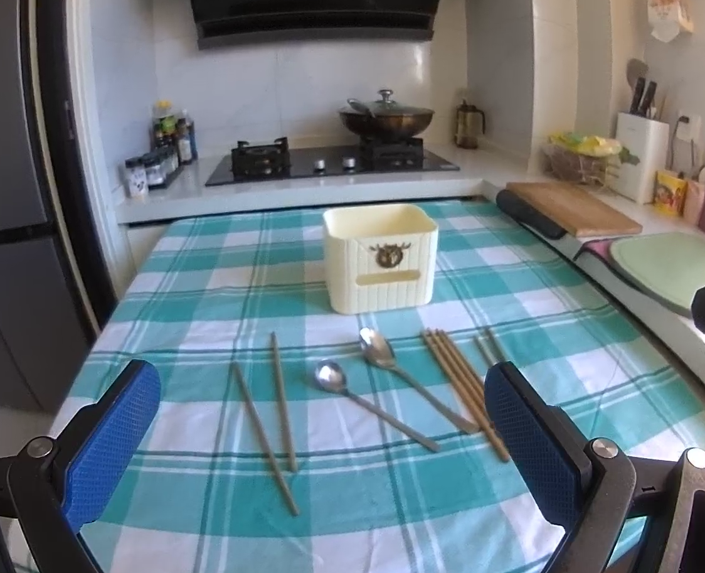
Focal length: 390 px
40 cm: is pixel (45, 307) farther than that from the camera? (yes/no)
=> yes
How much distance separates the camera from pixel (377, 214), in centimetres?
=> roughly 63.4 cm
Please identify which of pixel (5, 257) and pixel (318, 87) is nearest the camera.
=> pixel (5, 257)
Checking: how far is pixel (571, 507) from my camera right now, in centimetres?
=> roughly 6.5 cm
Pixel (571, 507) from pixel (318, 87), distance, in centimetres?
=> roughly 151.5 cm
Pixel (377, 34) closer than 200 cm to the lens? (yes/no)
=> yes
What's the camera depth reading for pixel (318, 21), in centimetres?
=> roughly 112.0 cm
